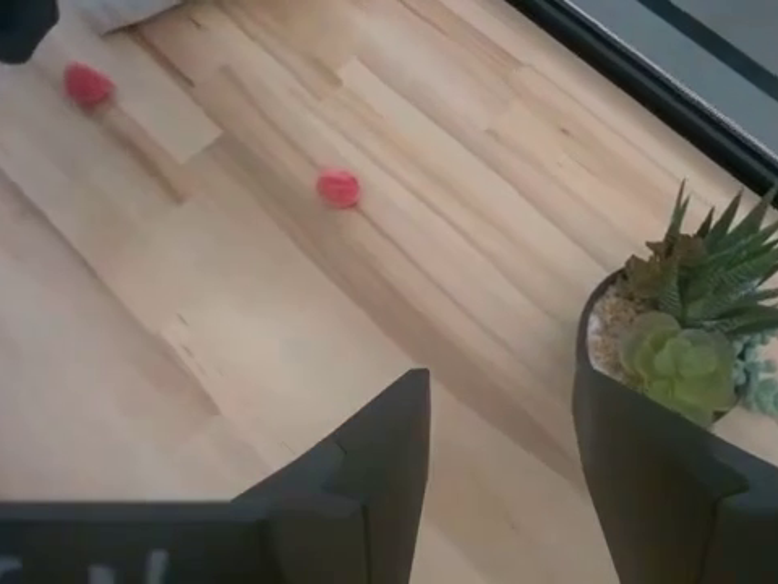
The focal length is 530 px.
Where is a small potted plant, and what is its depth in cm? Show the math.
Location: (684, 315)
Edges: (715, 419), (723, 212)
Size in pixels = √((723 - 715)² + (419 - 212)²) = 207 px
Actual size ≈ 11.6 cm
Depth = focal length · actual size / size in pixels = 530 · 11.6 / 207 = 29.7 cm
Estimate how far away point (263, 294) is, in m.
0.365
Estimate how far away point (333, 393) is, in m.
0.346
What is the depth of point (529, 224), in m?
0.389
